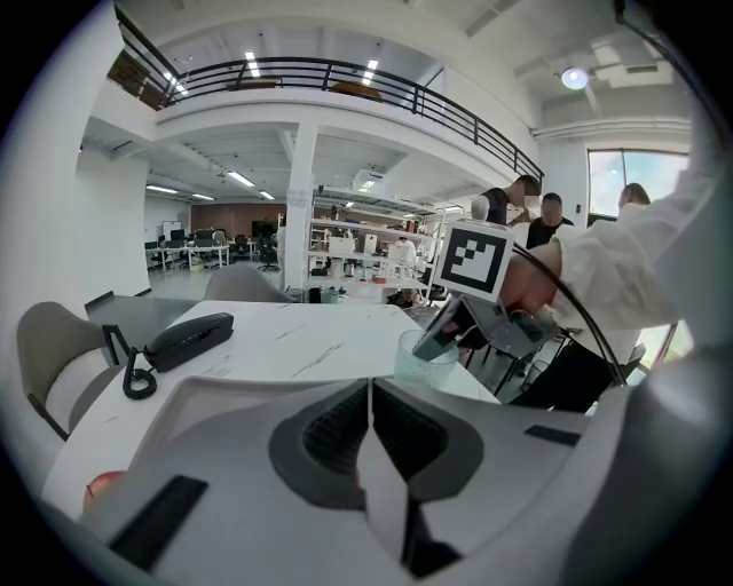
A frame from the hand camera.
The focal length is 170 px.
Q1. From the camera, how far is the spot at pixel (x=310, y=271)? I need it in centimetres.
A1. That's 272.2 cm.

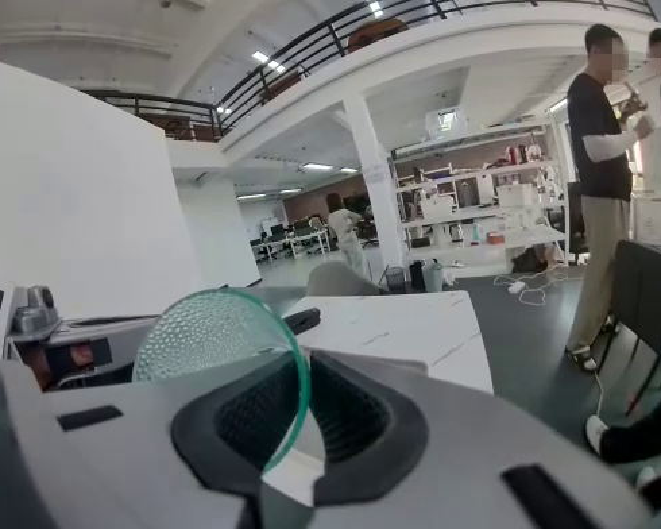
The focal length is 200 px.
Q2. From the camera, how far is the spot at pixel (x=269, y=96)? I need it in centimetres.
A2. That's 251.7 cm.

